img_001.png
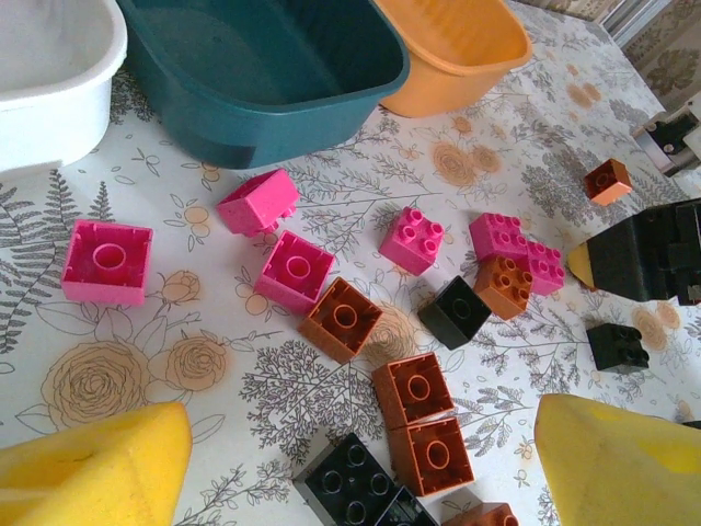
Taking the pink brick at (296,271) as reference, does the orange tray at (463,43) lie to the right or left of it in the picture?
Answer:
right
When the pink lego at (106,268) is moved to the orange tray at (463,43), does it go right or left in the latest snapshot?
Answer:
right
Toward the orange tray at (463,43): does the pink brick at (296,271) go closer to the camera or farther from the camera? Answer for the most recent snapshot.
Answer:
farther
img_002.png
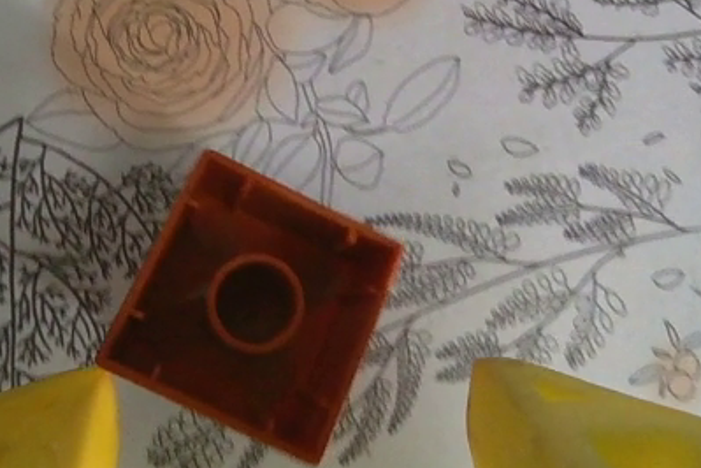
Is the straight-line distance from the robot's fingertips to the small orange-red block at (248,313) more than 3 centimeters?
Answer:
No
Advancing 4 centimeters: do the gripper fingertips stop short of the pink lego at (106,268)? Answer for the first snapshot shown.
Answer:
Yes
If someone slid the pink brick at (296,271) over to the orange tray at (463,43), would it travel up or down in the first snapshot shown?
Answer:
up
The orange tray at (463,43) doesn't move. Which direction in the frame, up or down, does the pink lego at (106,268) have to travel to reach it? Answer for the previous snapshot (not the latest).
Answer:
up
